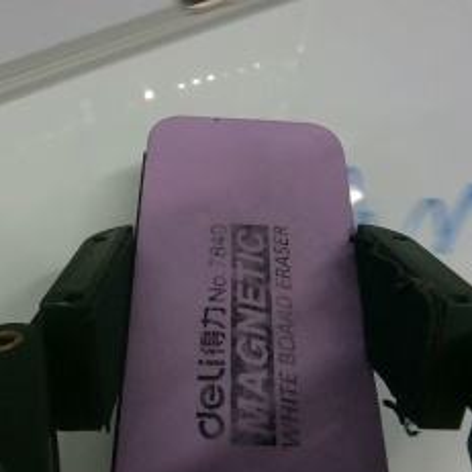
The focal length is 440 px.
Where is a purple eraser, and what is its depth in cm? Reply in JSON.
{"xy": [252, 409], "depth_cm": 7.6}
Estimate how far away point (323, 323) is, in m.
0.084
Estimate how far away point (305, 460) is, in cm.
7.3
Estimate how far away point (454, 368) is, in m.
0.066
